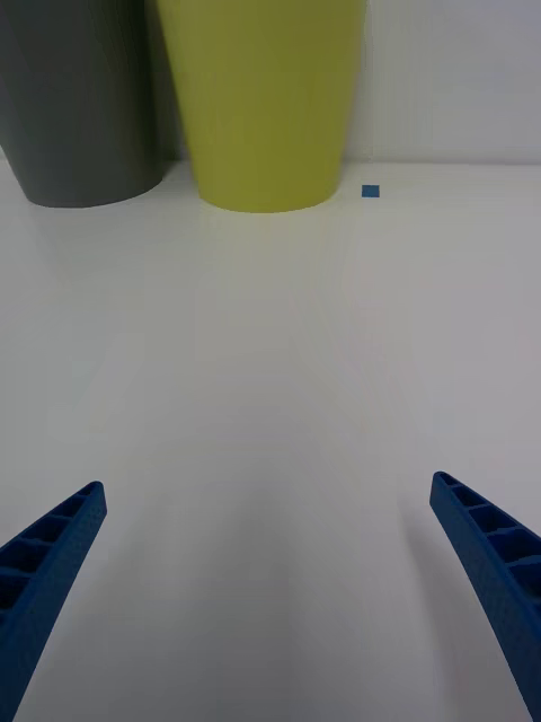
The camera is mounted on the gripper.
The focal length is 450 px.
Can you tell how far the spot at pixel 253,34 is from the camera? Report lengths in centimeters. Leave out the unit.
33.5

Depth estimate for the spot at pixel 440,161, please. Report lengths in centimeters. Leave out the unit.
55.1

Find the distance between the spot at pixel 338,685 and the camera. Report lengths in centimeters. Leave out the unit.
13.9

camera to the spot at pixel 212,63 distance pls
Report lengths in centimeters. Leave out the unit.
35.6

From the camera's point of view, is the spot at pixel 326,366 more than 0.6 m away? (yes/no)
No

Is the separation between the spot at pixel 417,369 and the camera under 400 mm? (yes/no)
Yes

